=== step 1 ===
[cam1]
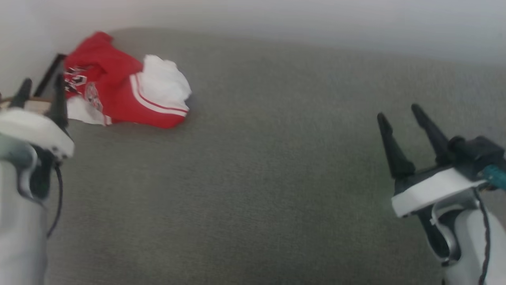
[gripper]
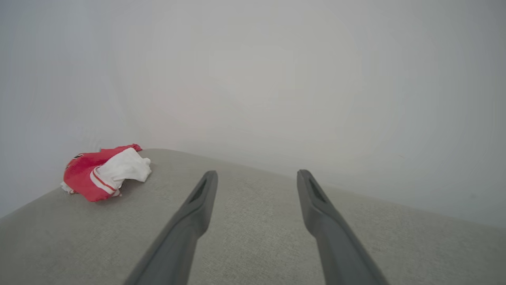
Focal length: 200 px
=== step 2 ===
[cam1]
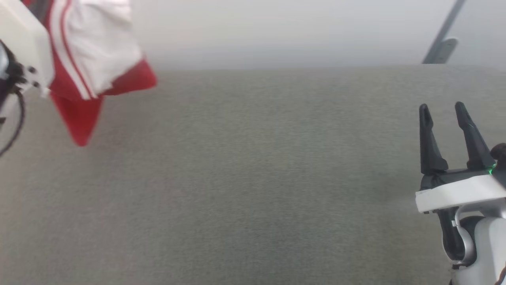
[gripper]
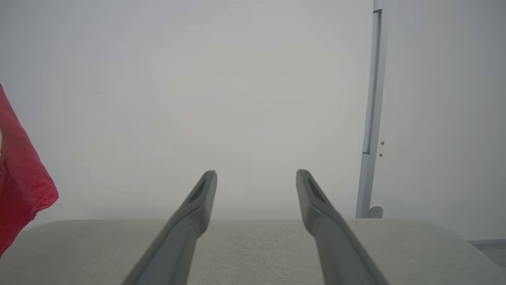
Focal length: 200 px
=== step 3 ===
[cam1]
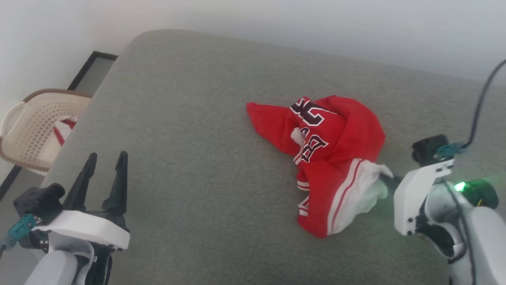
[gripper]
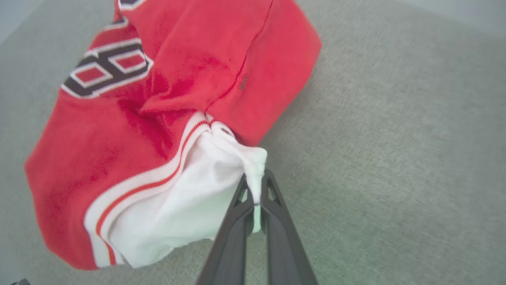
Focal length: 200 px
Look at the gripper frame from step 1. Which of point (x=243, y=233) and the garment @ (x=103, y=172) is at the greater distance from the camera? garment @ (x=103, y=172)
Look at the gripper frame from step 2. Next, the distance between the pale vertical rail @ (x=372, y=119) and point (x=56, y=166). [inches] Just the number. 39.8
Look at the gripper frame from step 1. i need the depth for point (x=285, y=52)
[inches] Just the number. 16.9
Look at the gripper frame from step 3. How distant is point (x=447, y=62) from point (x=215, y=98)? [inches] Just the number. 8.5
